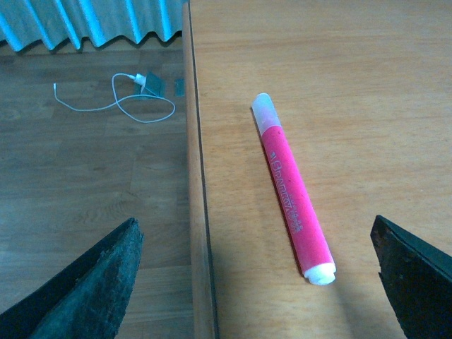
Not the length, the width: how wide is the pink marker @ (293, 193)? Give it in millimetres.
16 mm
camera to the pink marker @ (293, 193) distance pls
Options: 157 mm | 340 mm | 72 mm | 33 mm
157 mm
